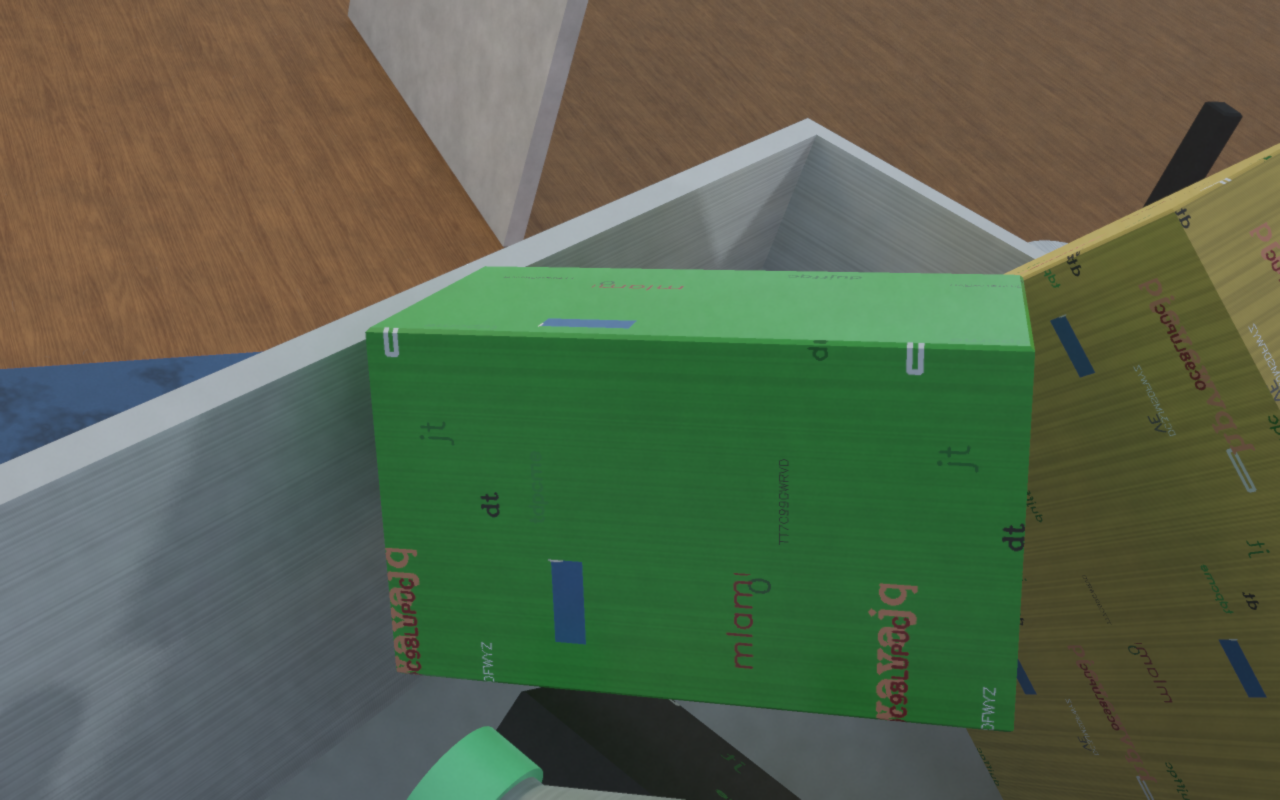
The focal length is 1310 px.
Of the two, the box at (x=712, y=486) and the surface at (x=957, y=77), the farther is the surface at (x=957, y=77).
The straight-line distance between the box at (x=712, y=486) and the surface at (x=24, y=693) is 14 cm.
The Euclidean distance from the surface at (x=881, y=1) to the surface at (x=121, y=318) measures 238 cm.
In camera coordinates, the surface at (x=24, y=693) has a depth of 26 cm.
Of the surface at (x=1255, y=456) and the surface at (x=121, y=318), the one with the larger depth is the surface at (x=121, y=318).
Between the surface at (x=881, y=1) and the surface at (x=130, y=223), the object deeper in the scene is the surface at (x=881, y=1).
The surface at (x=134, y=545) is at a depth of 26 cm.
